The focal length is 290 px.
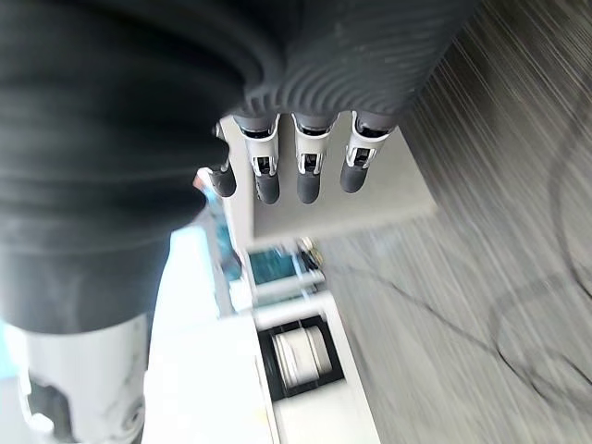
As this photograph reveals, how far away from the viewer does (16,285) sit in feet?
0.25

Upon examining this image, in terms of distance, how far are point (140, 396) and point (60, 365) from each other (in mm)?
82

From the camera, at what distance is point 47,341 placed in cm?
8.7

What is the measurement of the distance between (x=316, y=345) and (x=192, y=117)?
2137 millimetres

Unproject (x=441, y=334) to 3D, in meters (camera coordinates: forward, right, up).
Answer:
(1.092, 0.593, -0.366)

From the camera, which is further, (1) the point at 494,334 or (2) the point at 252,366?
(2) the point at 252,366

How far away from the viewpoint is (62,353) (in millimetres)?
89

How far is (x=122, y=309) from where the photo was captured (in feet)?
0.29

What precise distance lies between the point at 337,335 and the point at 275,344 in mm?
454

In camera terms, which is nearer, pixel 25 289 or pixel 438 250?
pixel 25 289

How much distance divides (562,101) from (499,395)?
826 millimetres

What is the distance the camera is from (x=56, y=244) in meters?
0.07

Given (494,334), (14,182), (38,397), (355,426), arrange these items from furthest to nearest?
1. (355,426)
2. (494,334)
3. (38,397)
4. (14,182)

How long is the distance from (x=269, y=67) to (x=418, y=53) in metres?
0.05

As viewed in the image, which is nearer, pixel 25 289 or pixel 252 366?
pixel 25 289

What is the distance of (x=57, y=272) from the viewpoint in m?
0.08

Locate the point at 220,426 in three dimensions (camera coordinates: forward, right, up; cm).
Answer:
(192.8, -40.9, -125.6)

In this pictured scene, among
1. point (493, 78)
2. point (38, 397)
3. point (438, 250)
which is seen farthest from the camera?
point (438, 250)

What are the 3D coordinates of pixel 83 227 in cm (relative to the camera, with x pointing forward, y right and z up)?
(6.8, -4.6, 0.2)

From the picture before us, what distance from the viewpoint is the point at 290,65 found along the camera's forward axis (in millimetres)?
76

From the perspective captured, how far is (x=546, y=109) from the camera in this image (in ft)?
2.02

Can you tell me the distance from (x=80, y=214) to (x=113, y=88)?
0.03 meters

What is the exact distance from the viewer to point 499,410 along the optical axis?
2.962ft
